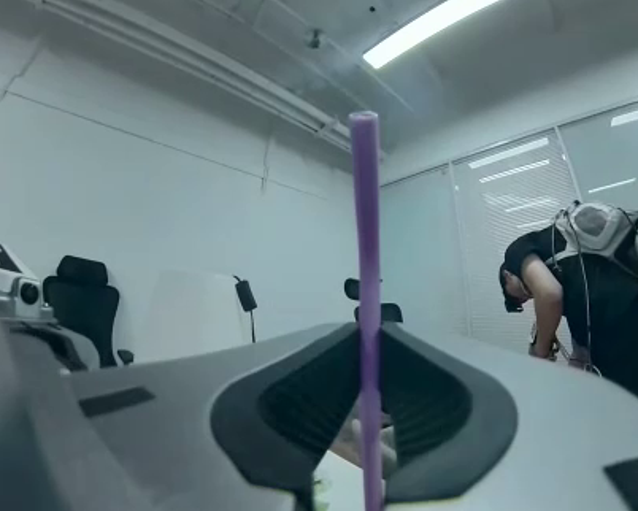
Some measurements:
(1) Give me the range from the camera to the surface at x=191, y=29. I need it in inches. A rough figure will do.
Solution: About 72 in.
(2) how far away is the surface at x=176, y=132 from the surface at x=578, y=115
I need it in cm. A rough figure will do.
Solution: About 362 cm.
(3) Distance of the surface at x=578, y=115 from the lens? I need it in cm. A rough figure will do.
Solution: About 104 cm.
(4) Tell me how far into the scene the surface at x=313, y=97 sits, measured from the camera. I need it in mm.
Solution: About 2697 mm.
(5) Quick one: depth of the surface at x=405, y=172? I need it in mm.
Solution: About 2596 mm.
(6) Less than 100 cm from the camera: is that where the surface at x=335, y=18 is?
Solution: No.
